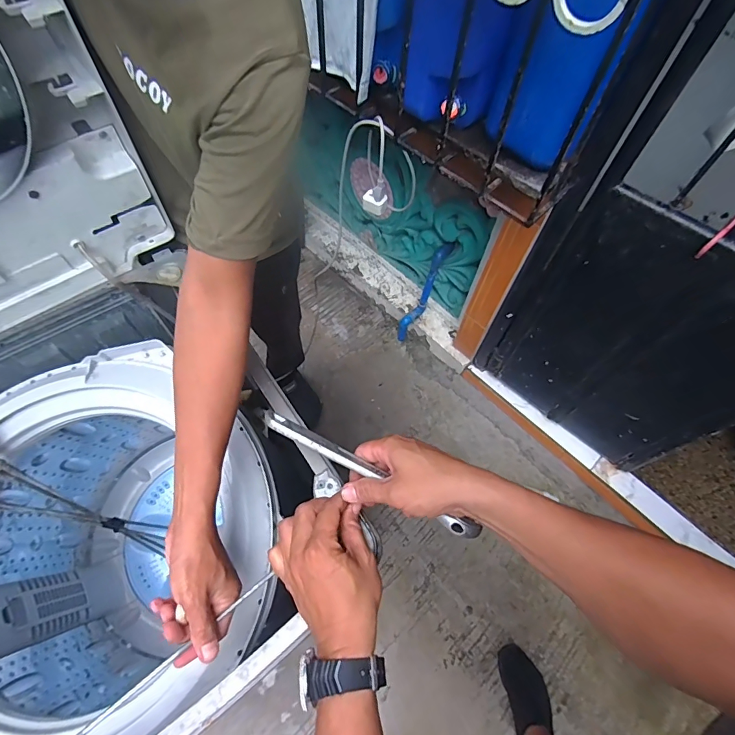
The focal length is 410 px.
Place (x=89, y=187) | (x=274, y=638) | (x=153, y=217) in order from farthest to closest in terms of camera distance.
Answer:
(x=153, y=217)
(x=89, y=187)
(x=274, y=638)

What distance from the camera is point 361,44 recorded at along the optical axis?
0.724 m

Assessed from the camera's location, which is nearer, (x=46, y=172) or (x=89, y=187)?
(x=46, y=172)

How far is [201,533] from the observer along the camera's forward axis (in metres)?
0.396

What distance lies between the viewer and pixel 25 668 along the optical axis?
60.5cm

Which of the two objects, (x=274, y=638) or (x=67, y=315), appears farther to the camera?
(x=67, y=315)

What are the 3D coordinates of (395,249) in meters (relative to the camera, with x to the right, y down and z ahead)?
(0.099, -0.410, 1.432)

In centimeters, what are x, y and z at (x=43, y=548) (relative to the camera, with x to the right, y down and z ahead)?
(-57.1, 31.8, 73.5)

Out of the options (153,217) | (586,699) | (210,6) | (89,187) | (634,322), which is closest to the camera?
(210,6)

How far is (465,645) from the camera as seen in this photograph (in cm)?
106.7

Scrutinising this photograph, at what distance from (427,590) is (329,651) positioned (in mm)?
877

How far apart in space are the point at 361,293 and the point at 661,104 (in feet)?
3.463

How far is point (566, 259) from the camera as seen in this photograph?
884mm

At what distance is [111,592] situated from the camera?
817 mm

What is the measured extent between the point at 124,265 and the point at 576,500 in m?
1.278

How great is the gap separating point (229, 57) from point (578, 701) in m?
1.401

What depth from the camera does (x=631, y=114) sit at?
639 mm

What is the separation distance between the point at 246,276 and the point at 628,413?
1017 millimetres

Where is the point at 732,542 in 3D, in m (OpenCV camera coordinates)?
(1.111, 0.533, 1.278)

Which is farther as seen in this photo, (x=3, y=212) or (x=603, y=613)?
(x=3, y=212)

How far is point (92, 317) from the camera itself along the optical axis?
2.092ft

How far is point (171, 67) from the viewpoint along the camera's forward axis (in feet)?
1.140

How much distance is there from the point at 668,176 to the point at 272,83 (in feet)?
2.194
